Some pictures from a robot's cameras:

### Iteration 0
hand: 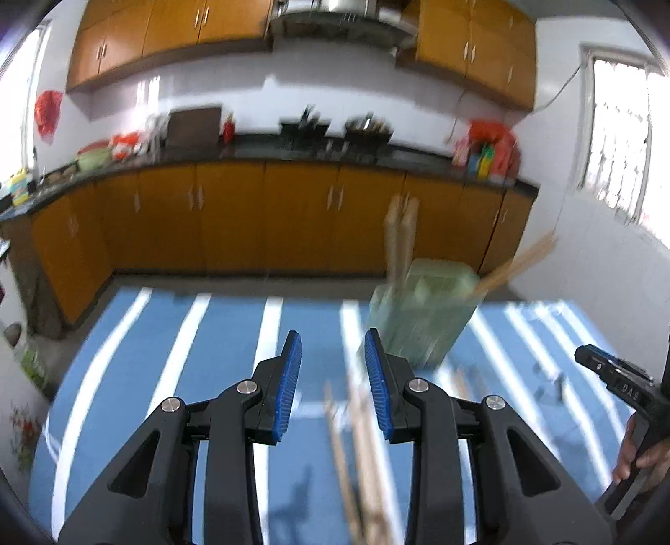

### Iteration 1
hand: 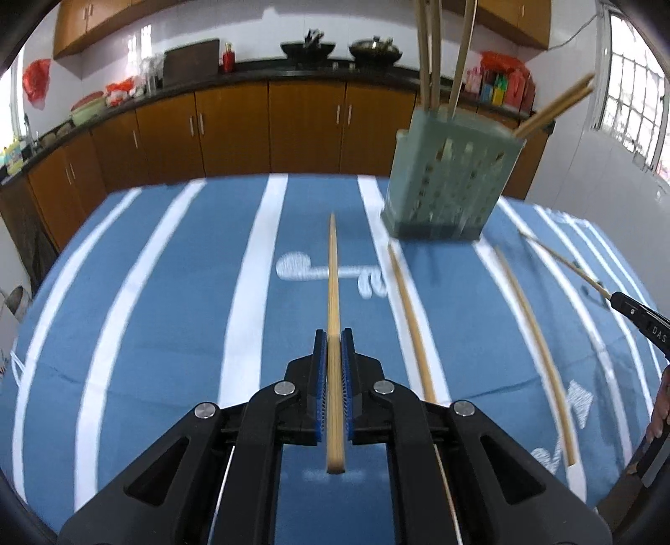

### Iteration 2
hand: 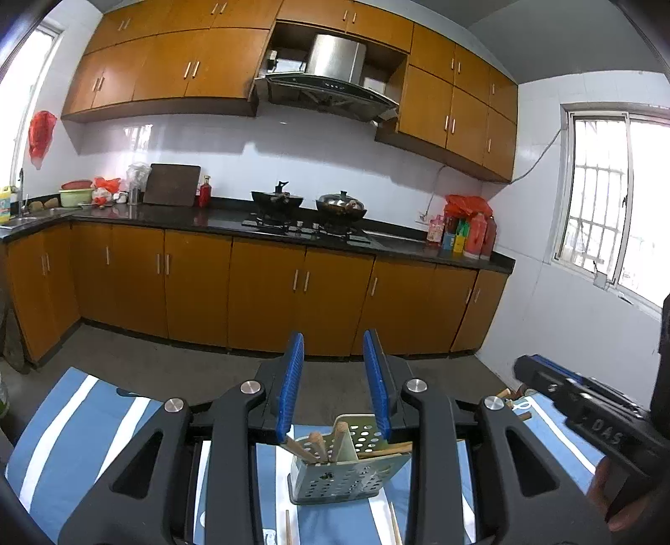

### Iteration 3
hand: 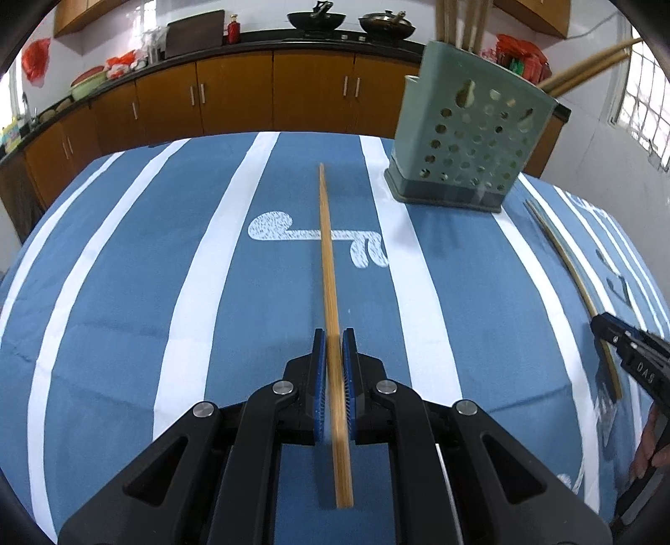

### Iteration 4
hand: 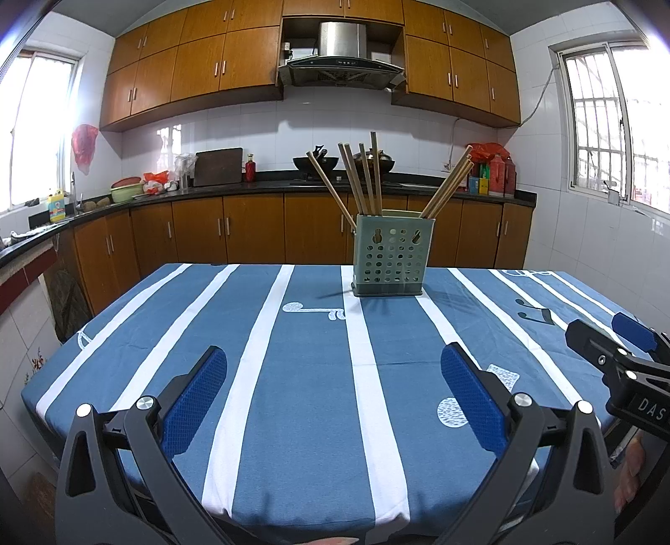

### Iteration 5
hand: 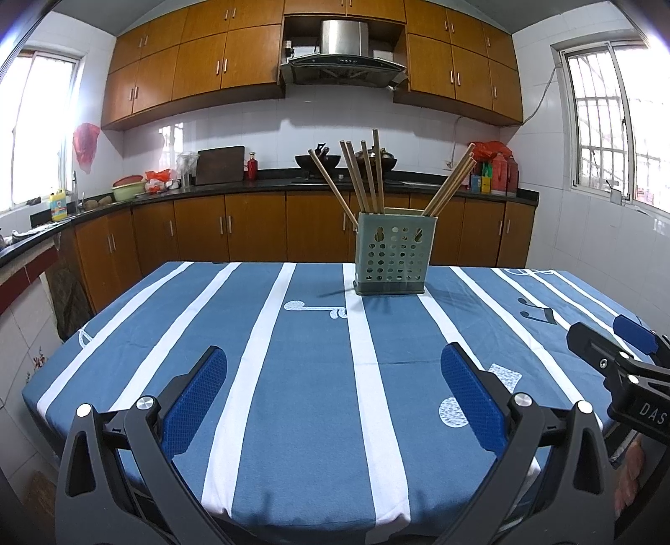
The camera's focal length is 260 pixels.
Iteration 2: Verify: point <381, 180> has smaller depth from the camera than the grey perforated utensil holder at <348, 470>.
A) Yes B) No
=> B) No
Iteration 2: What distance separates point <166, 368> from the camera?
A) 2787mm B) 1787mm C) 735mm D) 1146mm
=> D) 1146mm
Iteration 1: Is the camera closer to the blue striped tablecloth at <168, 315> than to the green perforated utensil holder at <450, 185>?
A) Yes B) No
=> A) Yes
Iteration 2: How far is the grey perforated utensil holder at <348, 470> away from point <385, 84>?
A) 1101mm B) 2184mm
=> B) 2184mm
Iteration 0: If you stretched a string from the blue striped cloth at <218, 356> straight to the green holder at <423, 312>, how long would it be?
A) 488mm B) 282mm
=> B) 282mm
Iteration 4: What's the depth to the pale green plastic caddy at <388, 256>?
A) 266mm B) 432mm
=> B) 432mm
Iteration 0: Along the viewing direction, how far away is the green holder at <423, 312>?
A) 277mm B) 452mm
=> A) 277mm
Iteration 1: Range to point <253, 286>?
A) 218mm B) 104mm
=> A) 218mm
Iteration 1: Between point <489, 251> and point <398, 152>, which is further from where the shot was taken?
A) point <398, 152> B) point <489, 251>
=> B) point <489, 251>
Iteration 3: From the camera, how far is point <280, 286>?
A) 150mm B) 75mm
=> A) 150mm
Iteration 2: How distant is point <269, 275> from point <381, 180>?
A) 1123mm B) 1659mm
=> A) 1123mm
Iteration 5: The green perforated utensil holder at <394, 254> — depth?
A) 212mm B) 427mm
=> B) 427mm
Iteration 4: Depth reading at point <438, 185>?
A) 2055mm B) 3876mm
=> A) 2055mm
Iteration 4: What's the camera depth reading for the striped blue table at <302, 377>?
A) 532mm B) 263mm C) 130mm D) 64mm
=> B) 263mm
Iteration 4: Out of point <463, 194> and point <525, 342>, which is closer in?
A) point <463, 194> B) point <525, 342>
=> B) point <525, 342>
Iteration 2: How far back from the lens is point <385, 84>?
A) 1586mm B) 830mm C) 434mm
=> A) 1586mm
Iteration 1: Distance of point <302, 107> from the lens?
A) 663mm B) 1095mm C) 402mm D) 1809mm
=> B) 1095mm
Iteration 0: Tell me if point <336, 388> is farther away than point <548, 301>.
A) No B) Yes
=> A) No
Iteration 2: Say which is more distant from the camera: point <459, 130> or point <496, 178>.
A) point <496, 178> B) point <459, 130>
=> A) point <496, 178>
